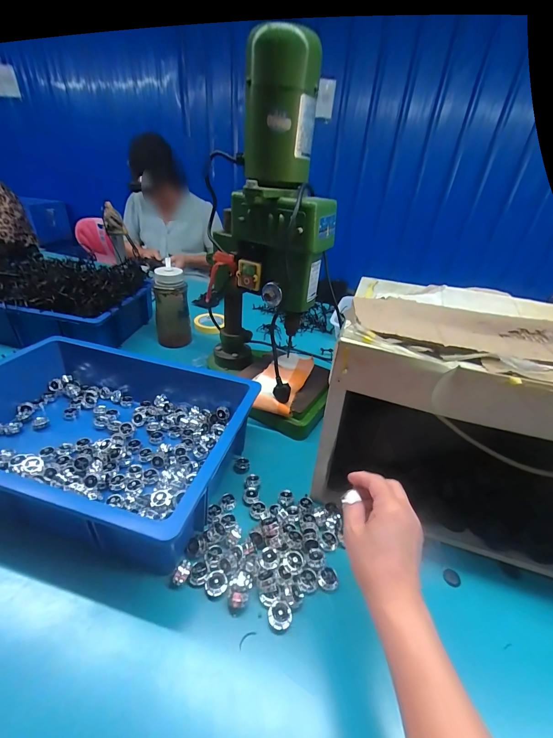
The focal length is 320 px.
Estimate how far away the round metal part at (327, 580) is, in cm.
38.5
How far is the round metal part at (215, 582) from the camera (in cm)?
36.8
